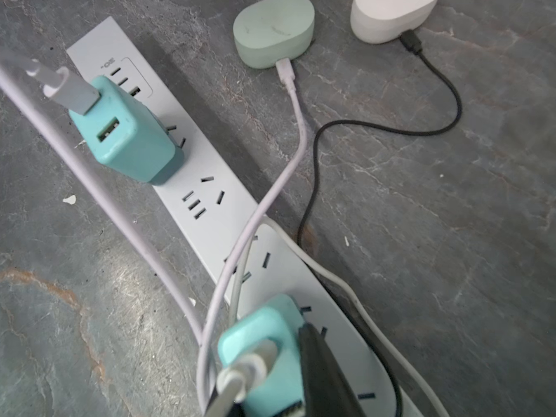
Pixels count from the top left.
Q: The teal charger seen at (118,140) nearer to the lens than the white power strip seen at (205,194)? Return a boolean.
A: true
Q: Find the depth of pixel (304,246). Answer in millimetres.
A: 183 mm
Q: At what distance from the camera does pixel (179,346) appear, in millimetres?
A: 172 mm
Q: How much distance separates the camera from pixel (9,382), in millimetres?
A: 165 mm
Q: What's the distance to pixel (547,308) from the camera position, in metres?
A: 0.183 m
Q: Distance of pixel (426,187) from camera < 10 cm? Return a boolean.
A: false
